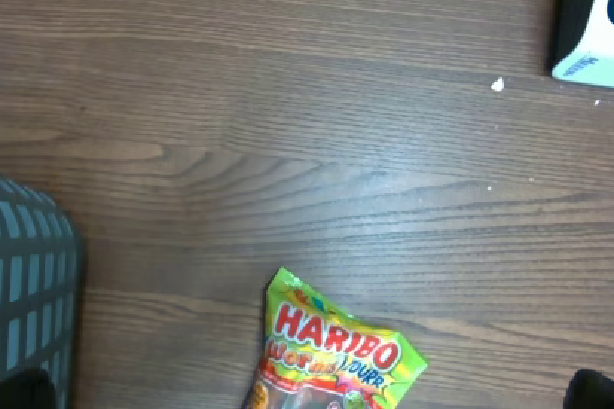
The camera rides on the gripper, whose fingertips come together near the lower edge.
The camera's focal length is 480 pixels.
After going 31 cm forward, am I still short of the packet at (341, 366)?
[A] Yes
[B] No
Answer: [B] No
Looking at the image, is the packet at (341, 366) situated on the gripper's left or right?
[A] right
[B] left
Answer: [A] right
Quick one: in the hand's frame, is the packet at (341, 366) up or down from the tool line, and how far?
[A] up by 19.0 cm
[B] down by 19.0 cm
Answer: [B] down by 19.0 cm
